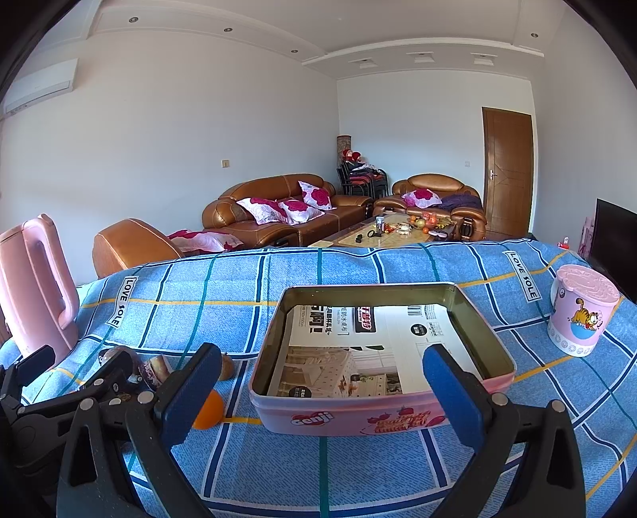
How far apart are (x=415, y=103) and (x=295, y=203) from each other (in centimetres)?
294.4

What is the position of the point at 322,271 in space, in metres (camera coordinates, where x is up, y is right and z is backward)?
(0.004, 0.002, -0.317)

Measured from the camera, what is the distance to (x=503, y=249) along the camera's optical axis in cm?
31.8

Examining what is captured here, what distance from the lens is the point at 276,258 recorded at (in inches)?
13.08

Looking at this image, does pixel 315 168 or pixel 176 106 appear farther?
pixel 315 168

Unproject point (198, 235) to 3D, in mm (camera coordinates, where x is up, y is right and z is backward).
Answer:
(234, -734, -1327)

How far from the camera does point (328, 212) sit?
2.823 m

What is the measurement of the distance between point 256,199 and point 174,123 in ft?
4.029

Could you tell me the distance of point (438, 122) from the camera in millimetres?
3152

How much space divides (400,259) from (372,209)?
3.310 meters

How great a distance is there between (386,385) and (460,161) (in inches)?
166.72

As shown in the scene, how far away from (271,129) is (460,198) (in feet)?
9.016

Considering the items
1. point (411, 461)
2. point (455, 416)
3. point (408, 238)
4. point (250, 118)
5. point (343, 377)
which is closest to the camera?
point (455, 416)

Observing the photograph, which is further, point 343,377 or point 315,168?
point 315,168

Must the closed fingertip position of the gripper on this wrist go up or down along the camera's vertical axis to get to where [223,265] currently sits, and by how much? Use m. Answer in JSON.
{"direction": "up", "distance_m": 0.050}

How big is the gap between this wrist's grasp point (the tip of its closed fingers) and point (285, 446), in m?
0.096

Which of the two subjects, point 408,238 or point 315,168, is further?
point 315,168

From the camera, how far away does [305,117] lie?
3286mm

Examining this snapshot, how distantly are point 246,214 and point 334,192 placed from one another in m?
1.805

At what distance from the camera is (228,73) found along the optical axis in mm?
2022

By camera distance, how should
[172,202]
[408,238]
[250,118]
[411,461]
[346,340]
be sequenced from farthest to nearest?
[250,118], [172,202], [408,238], [346,340], [411,461]

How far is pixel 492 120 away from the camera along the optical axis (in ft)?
8.699

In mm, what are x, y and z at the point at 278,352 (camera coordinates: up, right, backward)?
(-78, -43, -236)

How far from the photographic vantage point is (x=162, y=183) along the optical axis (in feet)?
6.104

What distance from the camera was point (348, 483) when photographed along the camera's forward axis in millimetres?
116

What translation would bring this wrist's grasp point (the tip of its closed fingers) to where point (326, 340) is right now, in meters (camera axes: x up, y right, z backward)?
(-0.034, 0.004, -0.124)

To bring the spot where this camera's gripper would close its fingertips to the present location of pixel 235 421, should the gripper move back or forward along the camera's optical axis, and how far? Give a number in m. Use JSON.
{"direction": "forward", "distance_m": 0.036}
